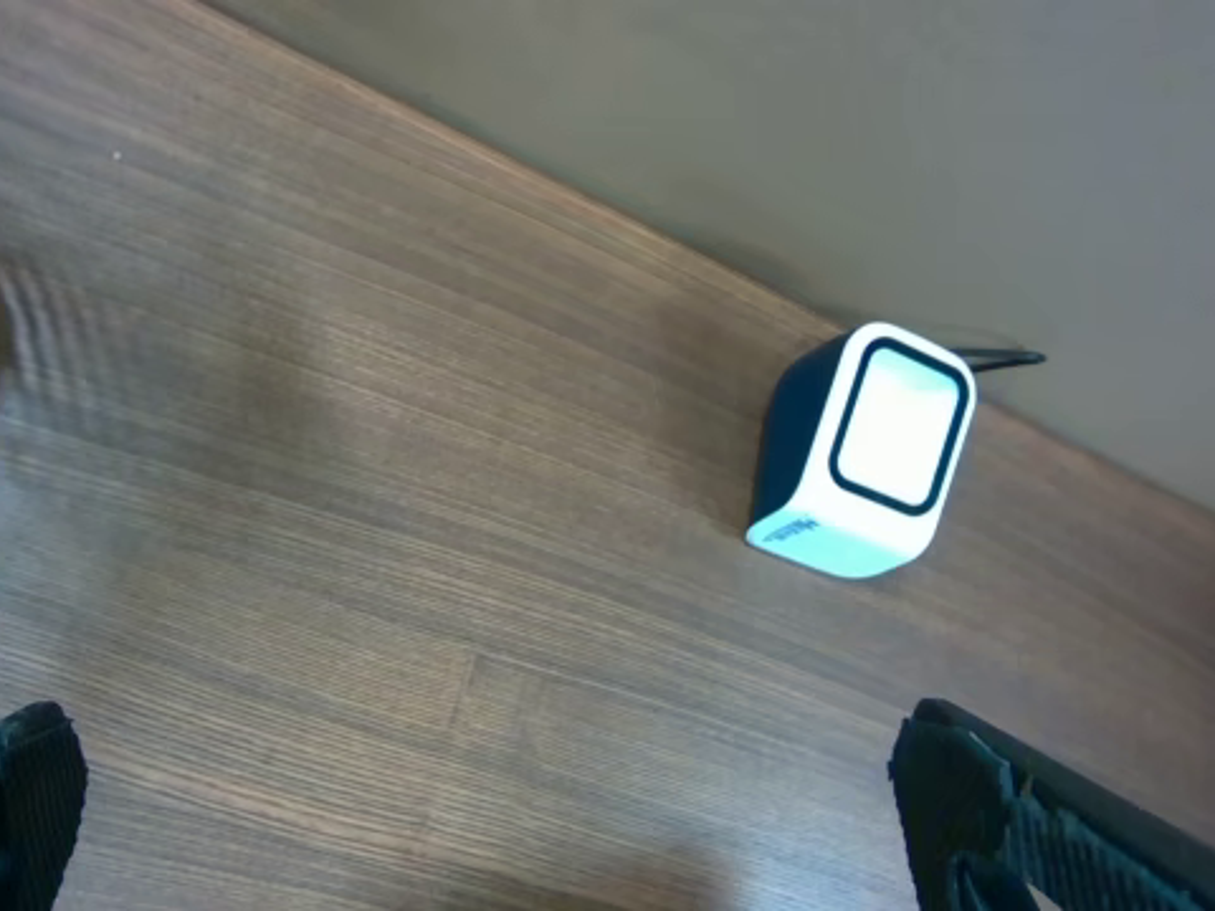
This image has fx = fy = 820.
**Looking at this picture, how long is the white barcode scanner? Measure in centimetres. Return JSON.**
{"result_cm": 14.0}

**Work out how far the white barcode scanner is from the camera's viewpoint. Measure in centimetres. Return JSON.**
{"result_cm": 42.7}

